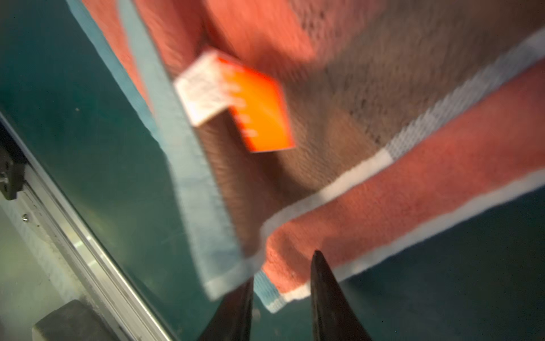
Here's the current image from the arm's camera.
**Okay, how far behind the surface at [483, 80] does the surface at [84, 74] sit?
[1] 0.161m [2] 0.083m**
[2] 0.083m

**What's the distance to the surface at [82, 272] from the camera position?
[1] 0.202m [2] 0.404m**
[1] 0.202m

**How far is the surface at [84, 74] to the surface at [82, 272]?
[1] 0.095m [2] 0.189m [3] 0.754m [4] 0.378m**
[2] 0.189m

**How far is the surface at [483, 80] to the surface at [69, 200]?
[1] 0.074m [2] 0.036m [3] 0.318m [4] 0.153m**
[3] 0.318m

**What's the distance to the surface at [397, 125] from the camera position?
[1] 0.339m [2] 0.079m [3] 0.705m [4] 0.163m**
[2] 0.079m

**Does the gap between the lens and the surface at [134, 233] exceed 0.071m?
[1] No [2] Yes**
[2] Yes

